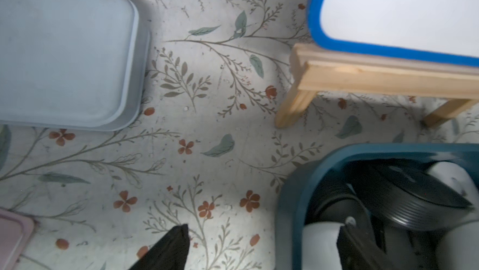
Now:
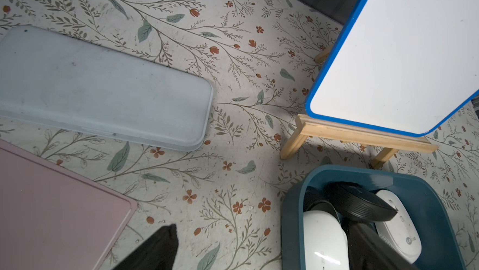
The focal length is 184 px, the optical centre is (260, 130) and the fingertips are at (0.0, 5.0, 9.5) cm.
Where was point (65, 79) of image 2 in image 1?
out of view
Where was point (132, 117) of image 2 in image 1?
out of view
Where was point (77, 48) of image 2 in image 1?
out of view
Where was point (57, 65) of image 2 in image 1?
out of view
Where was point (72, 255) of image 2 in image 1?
out of view
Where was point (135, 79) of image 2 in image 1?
out of view
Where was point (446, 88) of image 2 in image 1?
out of view
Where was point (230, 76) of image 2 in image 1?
out of view
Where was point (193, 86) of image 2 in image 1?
[93, 9]
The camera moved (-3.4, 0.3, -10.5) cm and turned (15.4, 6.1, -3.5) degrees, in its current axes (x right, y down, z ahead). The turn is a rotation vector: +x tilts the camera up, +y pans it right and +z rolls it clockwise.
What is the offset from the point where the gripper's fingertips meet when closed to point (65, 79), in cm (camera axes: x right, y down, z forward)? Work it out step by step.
Match in image 1: out of view, so can't triangulate
Depth ≈ 18.1 cm
Right of the camera ≈ -19.3 cm
Down from the camera ≈ -4.7 cm
From the fingertips = (right, down, depth) − fingertips = (-19.3, -4.7, 18.1) − (0.0, 5.0, 9.5) = (-19.3, -9.7, 8.6) cm
Between the fingers? no
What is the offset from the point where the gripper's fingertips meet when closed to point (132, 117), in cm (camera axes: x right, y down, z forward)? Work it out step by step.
Match in image 1: out of view, so can't triangulate
Depth ≈ 19.2 cm
Right of the camera ≈ -13.4 cm
Down from the camera ≈ -1.2 cm
From the fingertips = (right, down, depth) − fingertips = (-13.4, -1.2, 19.2) − (0.0, 5.0, 9.5) = (-13.4, -6.2, 9.7) cm
Between the fingers? no
